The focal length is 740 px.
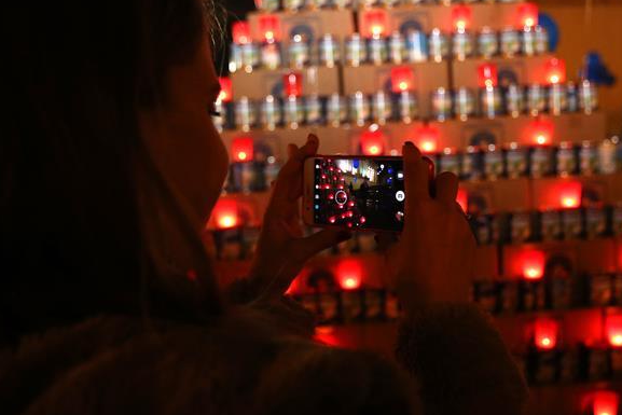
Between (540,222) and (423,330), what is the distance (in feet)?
8.74

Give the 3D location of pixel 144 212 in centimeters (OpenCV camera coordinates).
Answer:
(-13, 0, 60)

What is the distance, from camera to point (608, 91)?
1027cm

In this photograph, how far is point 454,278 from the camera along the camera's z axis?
2.92ft

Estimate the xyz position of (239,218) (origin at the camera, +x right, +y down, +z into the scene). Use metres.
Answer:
(-0.33, 0.05, 3.54)

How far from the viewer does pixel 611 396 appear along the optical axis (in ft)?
9.32

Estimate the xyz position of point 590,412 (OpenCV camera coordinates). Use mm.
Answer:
(1100, 808, 2885)

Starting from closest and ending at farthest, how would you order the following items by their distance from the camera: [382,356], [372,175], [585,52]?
1. [382,356]
2. [372,175]
3. [585,52]

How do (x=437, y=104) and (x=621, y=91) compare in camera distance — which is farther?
(x=621, y=91)

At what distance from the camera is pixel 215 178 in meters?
0.80

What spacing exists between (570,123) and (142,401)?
3.40m

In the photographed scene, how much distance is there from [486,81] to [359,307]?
4.59 feet

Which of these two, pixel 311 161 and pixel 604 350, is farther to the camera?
pixel 604 350

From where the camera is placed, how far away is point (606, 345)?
299cm

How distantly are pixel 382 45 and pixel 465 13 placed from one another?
0.51 m

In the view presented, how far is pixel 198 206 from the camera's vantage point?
80cm

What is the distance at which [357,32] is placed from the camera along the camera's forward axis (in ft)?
13.2

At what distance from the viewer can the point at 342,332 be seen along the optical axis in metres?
3.13

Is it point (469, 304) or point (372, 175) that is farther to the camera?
point (372, 175)

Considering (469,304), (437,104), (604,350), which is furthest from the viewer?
(437,104)

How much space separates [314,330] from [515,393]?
0.30 m

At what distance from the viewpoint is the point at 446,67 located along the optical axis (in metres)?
3.78

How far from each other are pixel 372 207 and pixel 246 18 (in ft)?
10.6
